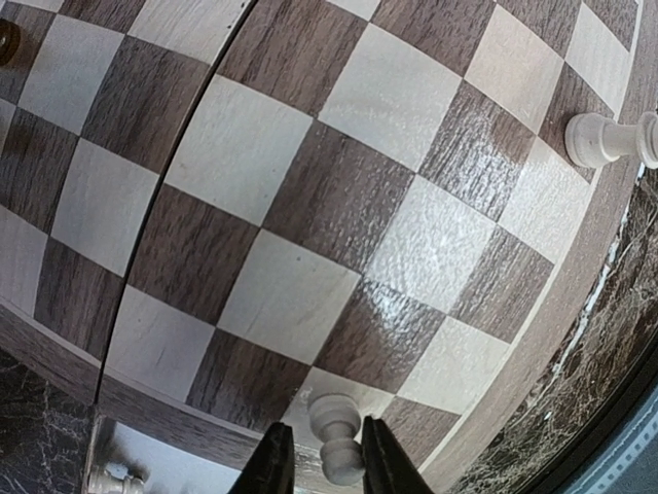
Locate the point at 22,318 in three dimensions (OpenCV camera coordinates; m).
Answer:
(-0.100, 0.024, 0.087)

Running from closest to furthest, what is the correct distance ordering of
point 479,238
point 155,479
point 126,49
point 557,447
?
point 126,49, point 479,238, point 155,479, point 557,447

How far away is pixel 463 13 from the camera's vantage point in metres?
0.079

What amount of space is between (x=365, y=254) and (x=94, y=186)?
0.076 meters

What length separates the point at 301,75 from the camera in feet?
0.264

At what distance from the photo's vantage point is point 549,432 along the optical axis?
152 millimetres

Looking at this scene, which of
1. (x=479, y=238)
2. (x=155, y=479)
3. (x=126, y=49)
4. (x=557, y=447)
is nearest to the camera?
(x=126, y=49)

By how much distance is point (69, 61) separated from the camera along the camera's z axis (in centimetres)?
7.3

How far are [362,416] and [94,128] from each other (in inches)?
4.61

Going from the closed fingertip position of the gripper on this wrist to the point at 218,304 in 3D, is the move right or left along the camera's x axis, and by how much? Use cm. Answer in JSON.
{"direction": "left", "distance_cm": 3.0}

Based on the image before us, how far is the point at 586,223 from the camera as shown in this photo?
0.097 metres

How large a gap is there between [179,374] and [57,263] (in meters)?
0.050

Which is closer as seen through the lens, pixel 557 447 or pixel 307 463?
pixel 307 463

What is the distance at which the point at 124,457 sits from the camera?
13.1cm

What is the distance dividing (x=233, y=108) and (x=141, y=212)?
0.118 feet

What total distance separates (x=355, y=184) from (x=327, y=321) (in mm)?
37

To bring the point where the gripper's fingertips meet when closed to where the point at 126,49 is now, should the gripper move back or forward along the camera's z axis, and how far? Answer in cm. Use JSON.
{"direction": "back", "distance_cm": 1.8}

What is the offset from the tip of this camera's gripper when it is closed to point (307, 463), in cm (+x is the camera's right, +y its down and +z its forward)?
(-0.7, 2.1, 1.5)

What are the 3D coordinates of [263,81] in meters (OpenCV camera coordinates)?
(-0.014, -0.041, 0.080)

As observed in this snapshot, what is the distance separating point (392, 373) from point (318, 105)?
0.079 meters

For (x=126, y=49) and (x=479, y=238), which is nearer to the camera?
(x=126, y=49)

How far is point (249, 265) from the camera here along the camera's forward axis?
0.296 ft

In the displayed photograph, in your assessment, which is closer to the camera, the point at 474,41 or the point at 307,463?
the point at 474,41

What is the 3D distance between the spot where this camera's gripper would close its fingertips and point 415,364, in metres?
0.034

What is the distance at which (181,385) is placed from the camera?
0.317 feet

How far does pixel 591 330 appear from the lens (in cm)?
13.8

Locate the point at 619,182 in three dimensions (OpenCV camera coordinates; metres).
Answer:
(0.110, -0.024, 0.095)
